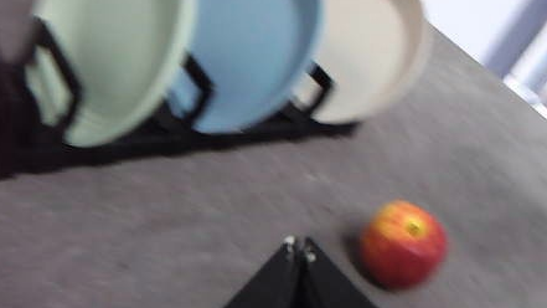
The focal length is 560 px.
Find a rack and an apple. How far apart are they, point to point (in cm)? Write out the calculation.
Rack: pixel (24, 143), depth ≈ 43.4 cm
Apple: pixel (404, 241), depth ≈ 47.5 cm
Offset in the image plane ≈ 31.1 cm
Depth offset = 47.5 - 43.4 = 4.1 cm
Total distance = sqrt(offset in the image plane^2 + depth offset^2) = sqrt(31.1^2 + 4.1^2) = 31.4 cm
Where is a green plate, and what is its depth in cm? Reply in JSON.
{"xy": [114, 3], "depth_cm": 49.0}
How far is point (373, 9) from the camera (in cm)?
67.2
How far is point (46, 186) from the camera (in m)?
0.441
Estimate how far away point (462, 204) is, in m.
0.674
